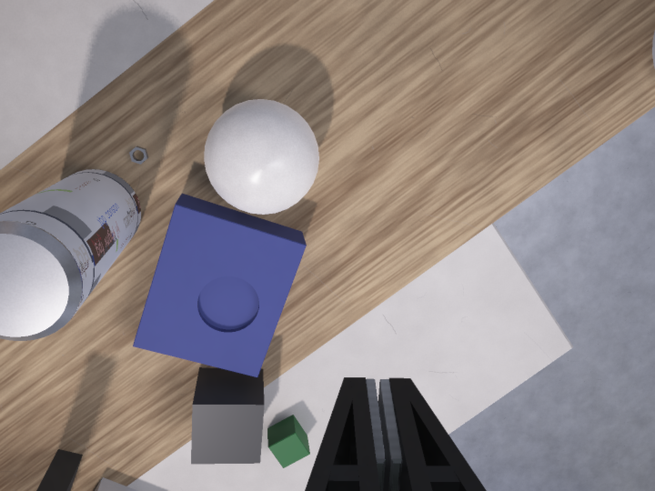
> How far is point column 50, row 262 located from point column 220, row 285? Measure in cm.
Approx. 13.4 cm
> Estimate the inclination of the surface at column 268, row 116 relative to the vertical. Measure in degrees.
Approx. 40°
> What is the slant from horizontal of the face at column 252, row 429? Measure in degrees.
Approx. 0°
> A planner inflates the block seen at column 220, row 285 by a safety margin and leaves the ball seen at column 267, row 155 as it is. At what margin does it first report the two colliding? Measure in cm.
Approx. 1.0 cm
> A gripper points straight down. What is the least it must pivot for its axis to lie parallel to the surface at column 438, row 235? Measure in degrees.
Approx. 90°
